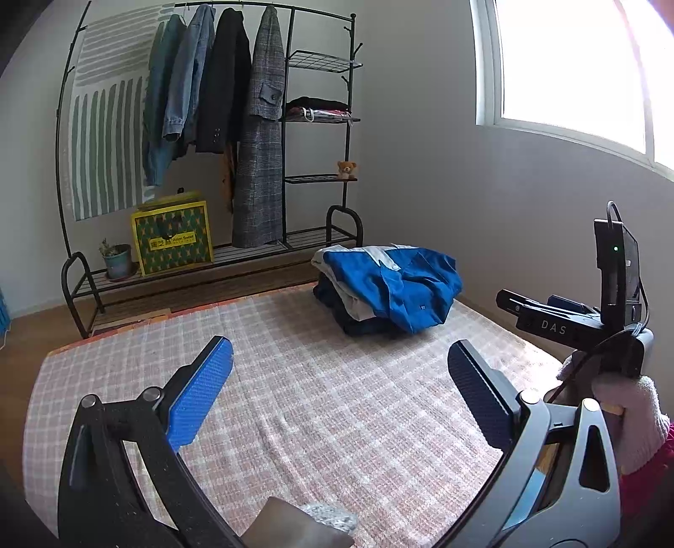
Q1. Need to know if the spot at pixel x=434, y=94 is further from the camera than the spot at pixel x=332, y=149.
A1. Nope.

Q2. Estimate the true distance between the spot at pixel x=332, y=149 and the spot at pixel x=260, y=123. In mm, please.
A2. 821 millimeters.

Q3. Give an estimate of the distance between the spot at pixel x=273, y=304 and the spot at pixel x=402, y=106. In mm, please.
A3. 1400 millimeters.

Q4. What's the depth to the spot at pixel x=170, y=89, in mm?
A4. 554 millimeters.

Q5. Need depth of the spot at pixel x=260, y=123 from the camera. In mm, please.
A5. 812 millimeters.

